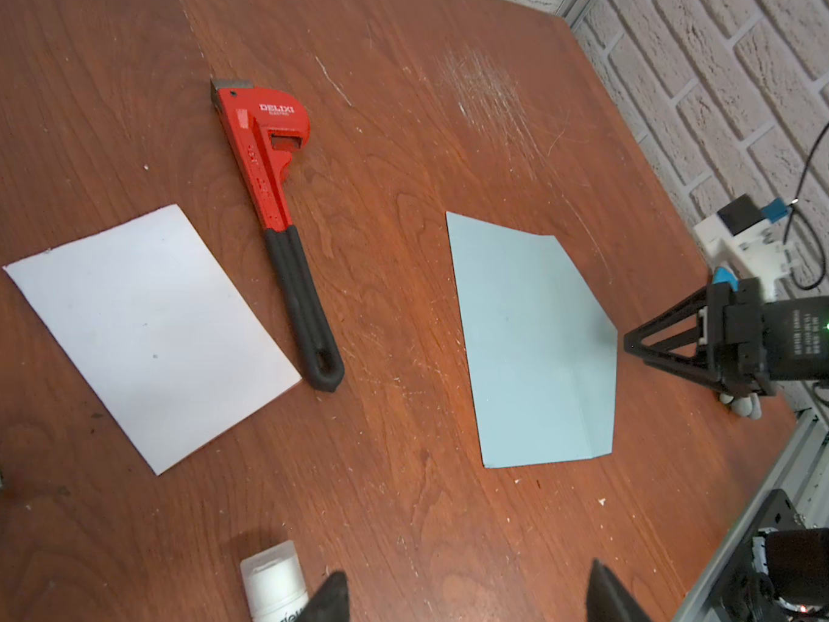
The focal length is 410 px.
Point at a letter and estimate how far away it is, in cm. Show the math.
Position in the image: (150, 333)
Opposite edges: (90, 236), (229, 428)
Size in pixels = √((229 - 90)² + (428 - 236)²) = 237 px
True size ≈ 12.8 cm
Distance = focal length × true size / size in pixels = 410 × 12.8 / 237 = 22.1 cm
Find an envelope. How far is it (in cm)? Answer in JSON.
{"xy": [529, 345], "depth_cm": 37.7}
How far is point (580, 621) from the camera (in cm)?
30.4
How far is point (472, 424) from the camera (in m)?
0.317
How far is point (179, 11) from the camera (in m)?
0.319
